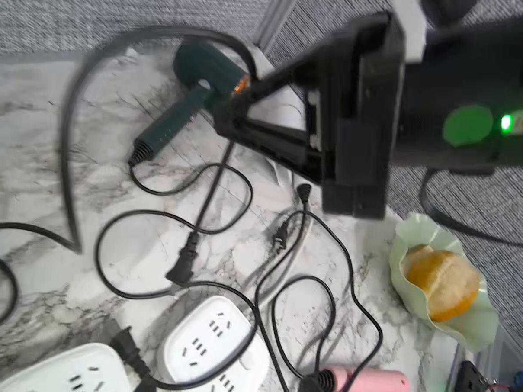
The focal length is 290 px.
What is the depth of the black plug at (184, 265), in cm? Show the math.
Actual size ~ 5.7 cm
Opposite edges: (174, 283), (198, 242)
Size in the image = sqrt((198 - 174)**2 + (283 - 242)**2) = 48 px
Distance from the camera = focal length * actual size / size in the image = 290 * 5.7 / 48 = 34.4 cm
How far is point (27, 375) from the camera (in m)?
0.211
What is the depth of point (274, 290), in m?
0.372
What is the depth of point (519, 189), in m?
0.517
